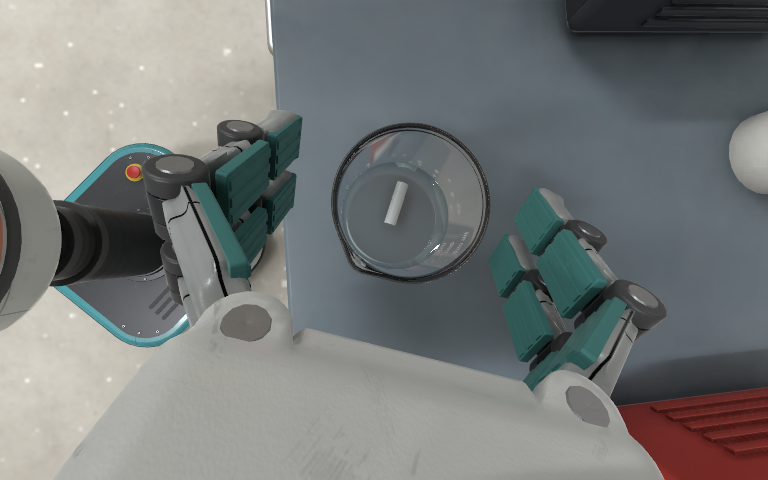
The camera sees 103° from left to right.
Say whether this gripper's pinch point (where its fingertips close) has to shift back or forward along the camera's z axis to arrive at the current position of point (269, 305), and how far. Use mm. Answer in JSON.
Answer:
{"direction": "back", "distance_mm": 92}

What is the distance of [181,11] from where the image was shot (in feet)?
3.433

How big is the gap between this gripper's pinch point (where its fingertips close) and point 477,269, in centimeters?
11.4

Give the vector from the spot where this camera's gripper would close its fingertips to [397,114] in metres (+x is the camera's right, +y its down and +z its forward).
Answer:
(0.000, -0.076, 0.084)

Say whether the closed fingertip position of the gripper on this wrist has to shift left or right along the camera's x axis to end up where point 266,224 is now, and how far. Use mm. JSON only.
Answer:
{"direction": "left", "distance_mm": 62}

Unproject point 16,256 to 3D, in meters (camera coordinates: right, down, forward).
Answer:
(-0.453, 0.020, 0.381)

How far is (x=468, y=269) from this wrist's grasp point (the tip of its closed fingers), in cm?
11.0

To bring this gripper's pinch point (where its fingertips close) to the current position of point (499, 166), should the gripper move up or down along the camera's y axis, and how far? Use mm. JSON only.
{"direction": "up", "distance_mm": 39}

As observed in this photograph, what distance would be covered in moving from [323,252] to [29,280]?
462 mm

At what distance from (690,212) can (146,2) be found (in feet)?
4.983

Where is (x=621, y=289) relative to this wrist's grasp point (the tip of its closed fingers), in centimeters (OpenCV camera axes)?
(5.9, 3.2, -5.7)

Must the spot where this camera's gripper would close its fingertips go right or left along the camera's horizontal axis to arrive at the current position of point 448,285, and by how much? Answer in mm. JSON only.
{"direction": "right", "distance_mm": 38}

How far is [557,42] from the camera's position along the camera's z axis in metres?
0.246

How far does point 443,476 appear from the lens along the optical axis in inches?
1.57

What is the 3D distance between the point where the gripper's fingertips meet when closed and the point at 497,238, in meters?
0.119

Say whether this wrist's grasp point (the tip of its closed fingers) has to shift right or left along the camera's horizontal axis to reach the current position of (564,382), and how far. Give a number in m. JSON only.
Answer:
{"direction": "right", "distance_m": 0.024}

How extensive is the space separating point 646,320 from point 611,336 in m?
0.022

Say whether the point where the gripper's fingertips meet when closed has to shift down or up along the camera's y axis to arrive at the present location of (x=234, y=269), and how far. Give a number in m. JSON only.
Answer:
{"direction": "down", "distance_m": 0.024}

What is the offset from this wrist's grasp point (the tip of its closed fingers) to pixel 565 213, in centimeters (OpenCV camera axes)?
(6.3, 0.7, -2.2)

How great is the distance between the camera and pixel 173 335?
2.738 ft
